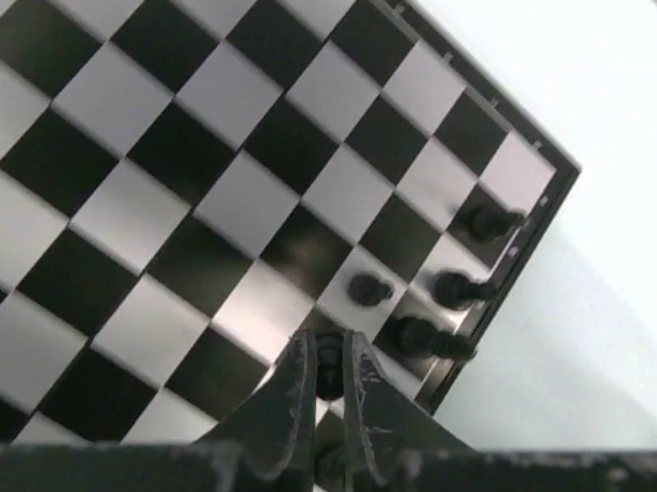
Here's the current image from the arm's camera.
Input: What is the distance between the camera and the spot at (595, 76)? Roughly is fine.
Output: I'd say 31 cm.
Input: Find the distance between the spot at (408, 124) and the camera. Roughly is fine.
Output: It's 26 cm away.
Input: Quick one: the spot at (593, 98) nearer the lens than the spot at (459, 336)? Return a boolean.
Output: False
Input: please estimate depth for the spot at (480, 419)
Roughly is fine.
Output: The depth is 28 cm.
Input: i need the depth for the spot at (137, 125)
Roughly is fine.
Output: About 22 cm.
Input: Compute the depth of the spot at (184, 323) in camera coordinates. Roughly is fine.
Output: Depth: 22 cm.
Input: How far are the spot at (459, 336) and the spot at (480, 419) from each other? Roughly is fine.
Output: My estimate is 8 cm.
